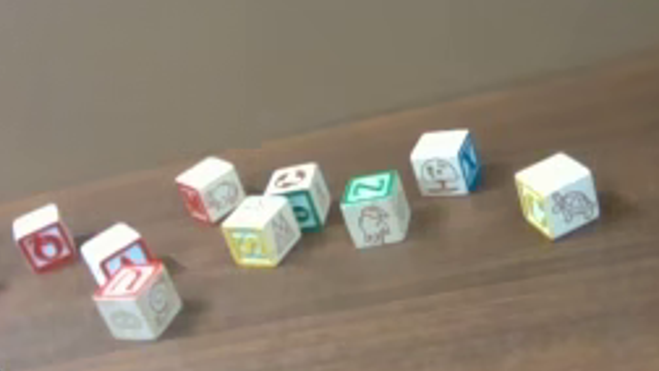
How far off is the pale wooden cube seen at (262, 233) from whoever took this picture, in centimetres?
48.4 cm
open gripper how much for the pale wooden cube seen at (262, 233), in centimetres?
4.4 cm
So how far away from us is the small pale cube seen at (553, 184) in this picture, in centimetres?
43.9 cm
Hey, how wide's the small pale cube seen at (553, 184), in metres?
0.042 m
